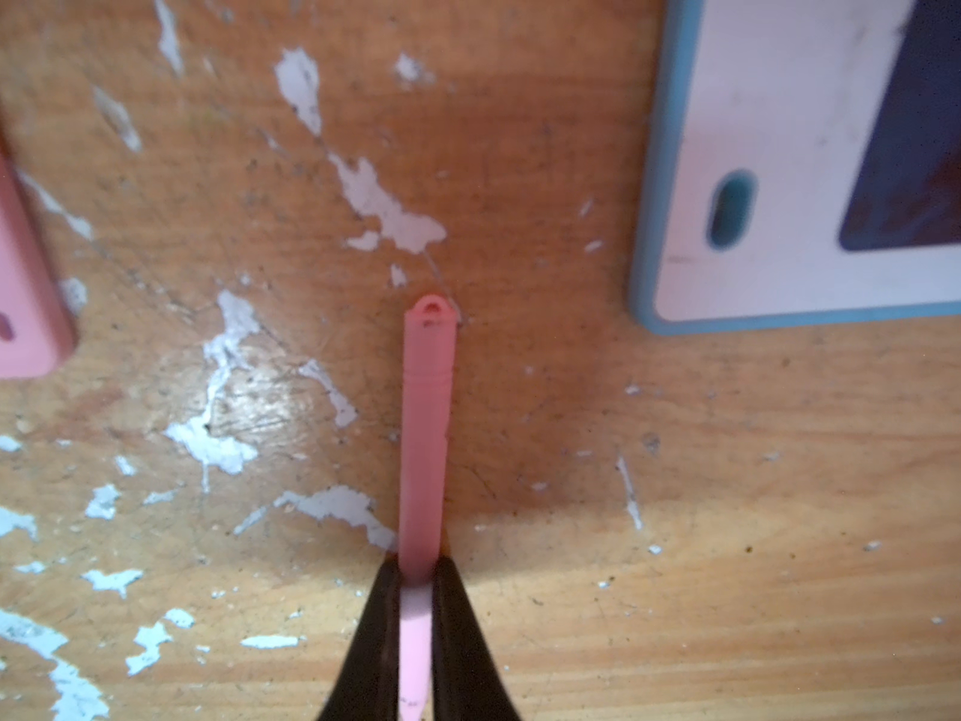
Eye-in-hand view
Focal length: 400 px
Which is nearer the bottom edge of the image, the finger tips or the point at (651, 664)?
the point at (651, 664)

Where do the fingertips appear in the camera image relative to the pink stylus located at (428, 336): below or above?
below

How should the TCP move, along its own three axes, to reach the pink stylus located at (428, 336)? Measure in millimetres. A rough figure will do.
right 1, up 59 and forward 1

